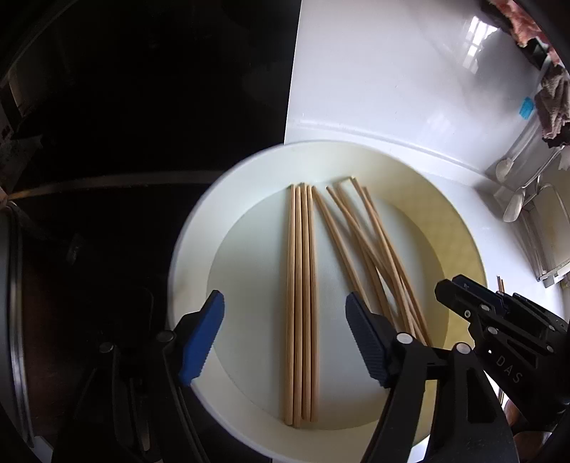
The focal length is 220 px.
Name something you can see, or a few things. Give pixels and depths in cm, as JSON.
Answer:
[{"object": "white plate", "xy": [193, 249], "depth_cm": 15.4}, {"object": "white counter", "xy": [374, 89], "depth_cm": 23.2}]

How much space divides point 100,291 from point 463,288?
1.134 ft

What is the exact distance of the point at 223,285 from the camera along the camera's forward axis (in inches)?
7.20

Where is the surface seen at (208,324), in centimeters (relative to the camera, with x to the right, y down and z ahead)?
(-3.5, 4.2, 8.8)

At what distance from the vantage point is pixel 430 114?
0.247 metres

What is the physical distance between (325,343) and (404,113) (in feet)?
1.048

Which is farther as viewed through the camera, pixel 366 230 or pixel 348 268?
pixel 366 230

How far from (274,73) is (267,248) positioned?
162mm

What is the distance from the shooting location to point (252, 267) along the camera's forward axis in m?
0.194

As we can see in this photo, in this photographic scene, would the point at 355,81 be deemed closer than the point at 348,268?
No

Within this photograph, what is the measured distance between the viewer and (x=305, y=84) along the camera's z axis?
0.777 ft

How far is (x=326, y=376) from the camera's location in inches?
5.97

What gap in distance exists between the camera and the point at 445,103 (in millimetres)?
221

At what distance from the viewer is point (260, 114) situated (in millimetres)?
195

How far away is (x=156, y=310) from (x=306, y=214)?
18.3 cm

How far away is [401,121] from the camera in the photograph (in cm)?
27.0

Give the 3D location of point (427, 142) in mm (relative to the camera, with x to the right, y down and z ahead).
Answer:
(242, -154, 295)

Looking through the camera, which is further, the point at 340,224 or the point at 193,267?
the point at 340,224
